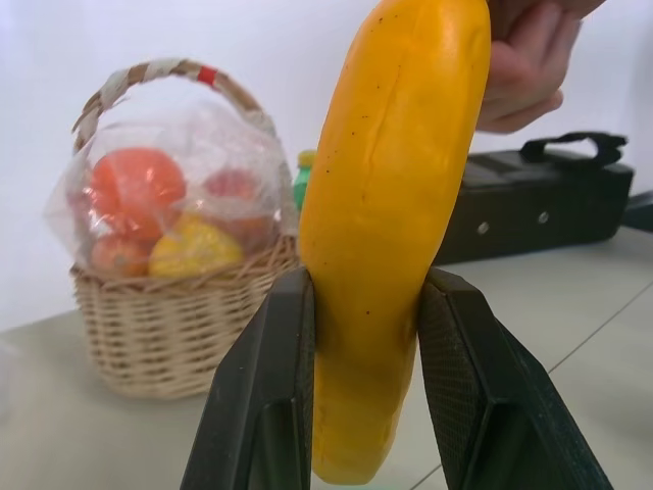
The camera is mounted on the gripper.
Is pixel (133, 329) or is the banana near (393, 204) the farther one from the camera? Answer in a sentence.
Comparing the banana near (393, 204) and pixel (133, 329), the more distant object is pixel (133, 329).

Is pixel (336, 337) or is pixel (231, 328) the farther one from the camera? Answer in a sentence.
Comparing pixel (231, 328) and pixel (336, 337), the more distant object is pixel (231, 328).

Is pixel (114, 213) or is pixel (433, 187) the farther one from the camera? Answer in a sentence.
Comparing pixel (433, 187) and pixel (114, 213), the more distant object is pixel (114, 213).

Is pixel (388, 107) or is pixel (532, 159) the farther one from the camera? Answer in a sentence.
Comparing pixel (532, 159) and pixel (388, 107), the more distant object is pixel (532, 159).

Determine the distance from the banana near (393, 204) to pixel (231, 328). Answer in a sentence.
In the real scene, the banana near (393, 204) and pixel (231, 328) are separated by 10.2 in, point to point.

